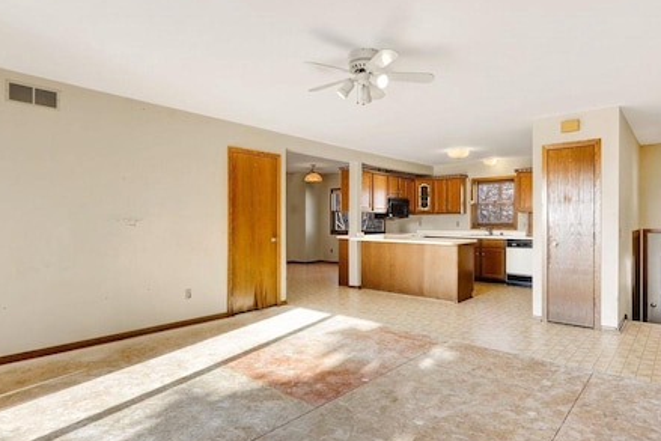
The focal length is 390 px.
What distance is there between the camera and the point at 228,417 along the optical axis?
8.01 ft

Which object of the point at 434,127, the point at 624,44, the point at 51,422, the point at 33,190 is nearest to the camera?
the point at 51,422

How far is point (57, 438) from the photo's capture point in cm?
219

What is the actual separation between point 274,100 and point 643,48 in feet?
10.4

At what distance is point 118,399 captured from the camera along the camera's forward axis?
268cm

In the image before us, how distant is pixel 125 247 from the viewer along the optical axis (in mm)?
4147

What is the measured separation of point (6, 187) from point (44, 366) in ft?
5.22

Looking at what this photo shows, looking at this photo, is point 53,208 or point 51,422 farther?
point 53,208

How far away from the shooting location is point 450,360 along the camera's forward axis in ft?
11.3

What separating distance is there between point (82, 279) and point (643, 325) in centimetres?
634

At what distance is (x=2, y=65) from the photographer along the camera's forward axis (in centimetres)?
333

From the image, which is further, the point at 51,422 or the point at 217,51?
the point at 217,51

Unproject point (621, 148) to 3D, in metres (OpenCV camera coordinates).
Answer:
(3.28, -0.81, 4.51)

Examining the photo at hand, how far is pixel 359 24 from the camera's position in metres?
2.63

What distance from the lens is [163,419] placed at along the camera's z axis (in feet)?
7.93

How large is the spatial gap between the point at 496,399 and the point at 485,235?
5883 millimetres

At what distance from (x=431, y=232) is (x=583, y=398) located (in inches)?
243

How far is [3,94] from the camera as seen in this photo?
3382 millimetres

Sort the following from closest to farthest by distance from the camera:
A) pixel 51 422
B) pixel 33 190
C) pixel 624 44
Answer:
pixel 51 422, pixel 624 44, pixel 33 190

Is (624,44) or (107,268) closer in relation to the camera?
(624,44)

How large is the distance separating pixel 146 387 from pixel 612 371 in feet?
12.2

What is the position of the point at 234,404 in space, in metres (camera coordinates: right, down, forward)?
(-0.66, 1.25, 2.62)

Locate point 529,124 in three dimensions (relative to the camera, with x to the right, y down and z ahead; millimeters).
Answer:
(2630, -1271, 5267)
